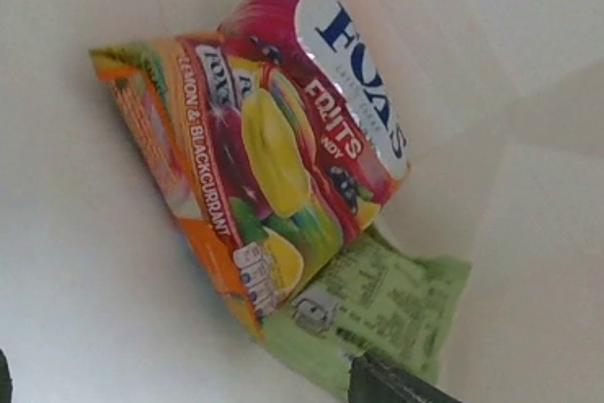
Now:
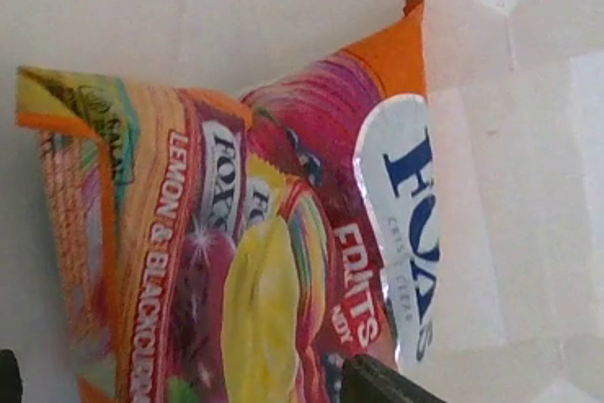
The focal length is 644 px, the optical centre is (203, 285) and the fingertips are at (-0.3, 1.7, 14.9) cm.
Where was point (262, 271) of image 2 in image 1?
[263, 124]
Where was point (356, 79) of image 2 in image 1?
out of view
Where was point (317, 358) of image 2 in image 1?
[322, 171]
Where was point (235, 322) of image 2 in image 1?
[258, 158]
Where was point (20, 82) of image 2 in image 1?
[92, 58]
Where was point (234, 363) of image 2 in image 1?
[266, 183]
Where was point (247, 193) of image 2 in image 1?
[235, 79]
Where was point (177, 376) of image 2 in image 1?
[233, 196]
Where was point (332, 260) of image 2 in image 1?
[308, 108]
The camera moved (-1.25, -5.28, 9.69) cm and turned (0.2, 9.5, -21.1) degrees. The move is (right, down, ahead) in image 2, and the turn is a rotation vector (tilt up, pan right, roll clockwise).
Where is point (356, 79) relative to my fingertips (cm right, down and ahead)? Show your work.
Match in image 1: out of view, so can't triangulate
Estimated depth ~ 18.4 cm
Right of the camera = (x - centre x) * depth / focal length = (356 - 203) * 18.4 / 644 = 4.4 cm
Down from the camera = (y - centre y) * depth / focal length = (79 - 285) * 18.4 / 644 = -5.9 cm
From the fingertips = (right, down, depth) - fingertips = (4.4, -5.9, 18.4) - (-0.3, 1.7, 14.9) = (4.7, -7.6, 3.5) cm
Is that point where the fingertips would close? no
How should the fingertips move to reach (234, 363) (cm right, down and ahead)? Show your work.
Match in image 1: (266, 183)
Lens distortion: small
Corrected for the turn = (266, 183) rotated by (-0.2, -9.5, 21.1) degrees = (193, 196)
Shift in y = 196 - 363 = -167 px
Pixels from centre = 196 - 285 = -89 px
Depth = (focal length * move down - pixels from centre * move ahead) / shift = (644 * (-5.28) - (-89) * 9.69) / (-167) = (-3400.32 - (-862.41)) / (-167) = -2537.91 / (-167) = 15.2 cm
Right of the camera = (x - centre x) * depth / focal length = (234 - 203) * 15.2 / 644 = 0.7 cm
Down from the camera = (y - centre y) * depth / focal length = (363 - 285) * 15.2 / 644 = 1.8 cm
From the fingertips = (right, down, depth) - fingertips = (0.7, 1.8, 15.2) - (-0.3, 1.7, 14.9) = (1.0, 0.1, 0.3) cm
Is that point where the fingertips would close? yes
